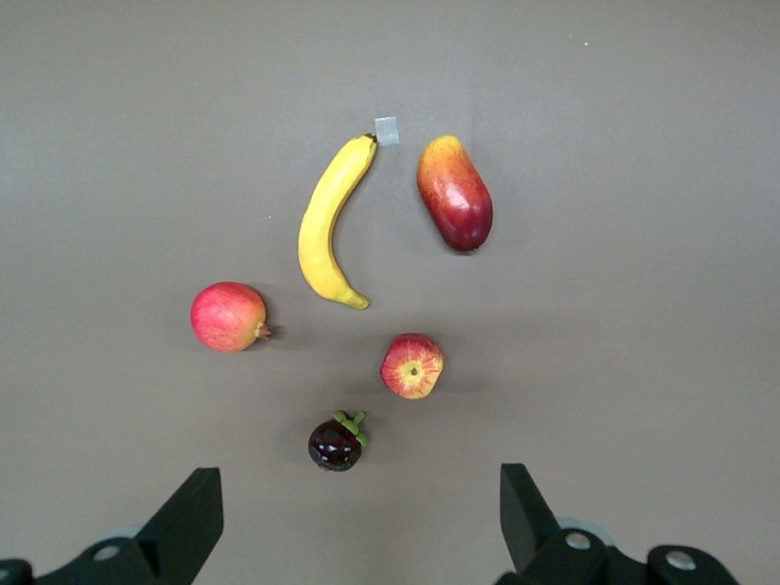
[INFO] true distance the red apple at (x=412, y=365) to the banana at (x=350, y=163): 22 cm
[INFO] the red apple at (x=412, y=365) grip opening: 6 cm
